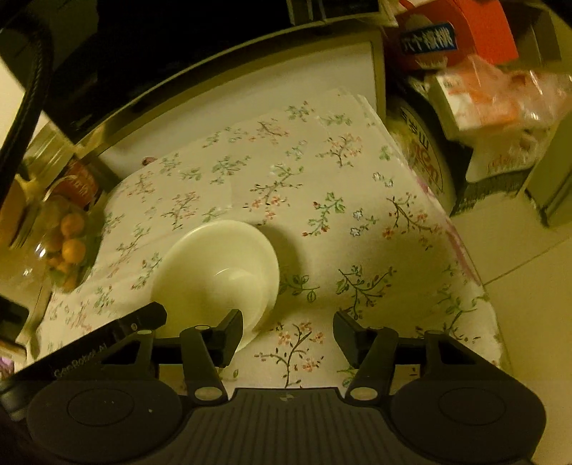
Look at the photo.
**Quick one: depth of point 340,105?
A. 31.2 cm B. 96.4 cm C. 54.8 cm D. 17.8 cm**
A

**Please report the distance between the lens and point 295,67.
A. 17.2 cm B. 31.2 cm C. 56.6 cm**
B

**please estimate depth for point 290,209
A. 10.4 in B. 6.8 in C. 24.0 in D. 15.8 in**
A

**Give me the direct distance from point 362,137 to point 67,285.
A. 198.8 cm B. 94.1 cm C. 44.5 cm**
C

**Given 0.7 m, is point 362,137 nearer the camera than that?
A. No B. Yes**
B

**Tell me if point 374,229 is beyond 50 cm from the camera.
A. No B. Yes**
A

